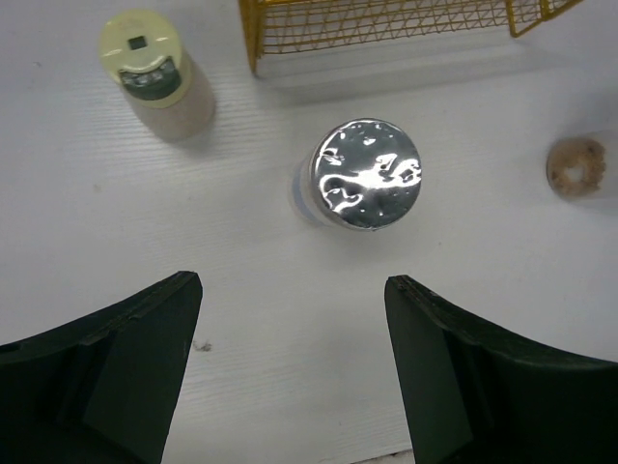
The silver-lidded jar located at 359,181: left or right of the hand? right
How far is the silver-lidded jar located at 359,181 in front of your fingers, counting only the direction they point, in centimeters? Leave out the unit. 6.1
